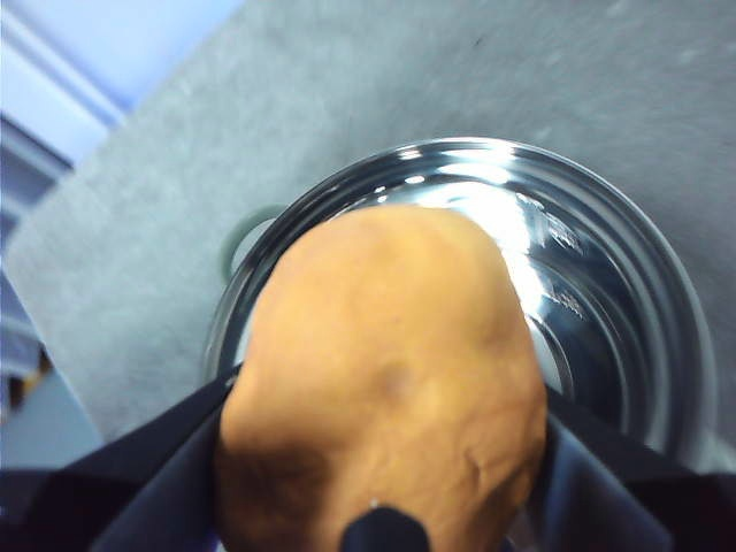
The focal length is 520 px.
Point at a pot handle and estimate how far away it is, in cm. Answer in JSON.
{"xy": [225, 261], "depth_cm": 49.7}
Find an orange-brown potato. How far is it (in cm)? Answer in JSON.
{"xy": [389, 390], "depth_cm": 7.9}
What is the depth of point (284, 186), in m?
0.512
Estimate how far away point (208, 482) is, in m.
0.100
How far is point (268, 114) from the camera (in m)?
0.566
